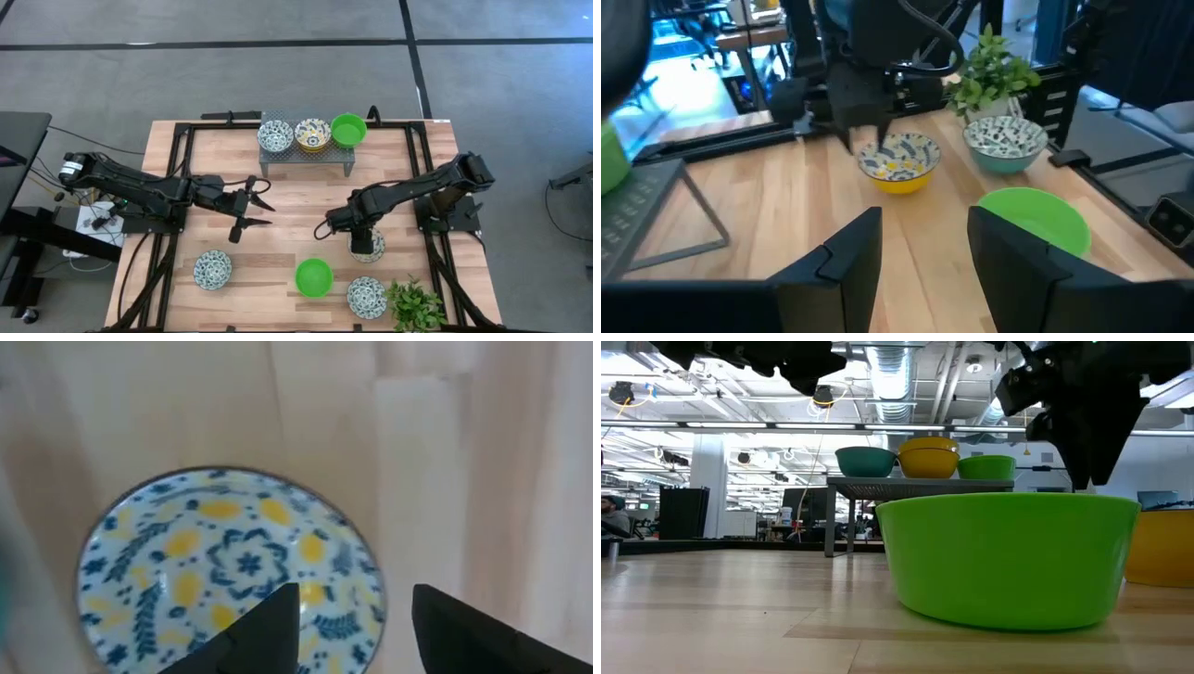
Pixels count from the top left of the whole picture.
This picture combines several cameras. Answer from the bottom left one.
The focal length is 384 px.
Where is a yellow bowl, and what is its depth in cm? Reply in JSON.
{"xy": [230, 595], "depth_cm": 19.2}
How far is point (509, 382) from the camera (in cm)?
16.9
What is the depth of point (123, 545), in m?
0.15
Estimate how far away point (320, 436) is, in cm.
17.6
